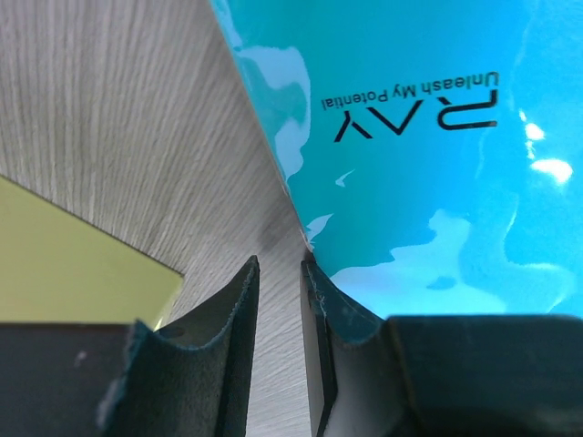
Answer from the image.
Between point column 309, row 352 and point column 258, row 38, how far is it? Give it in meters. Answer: about 0.088 m
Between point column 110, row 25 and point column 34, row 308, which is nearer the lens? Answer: point column 110, row 25
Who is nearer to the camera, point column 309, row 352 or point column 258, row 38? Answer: point column 258, row 38
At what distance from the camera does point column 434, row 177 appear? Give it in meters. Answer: about 0.100 m
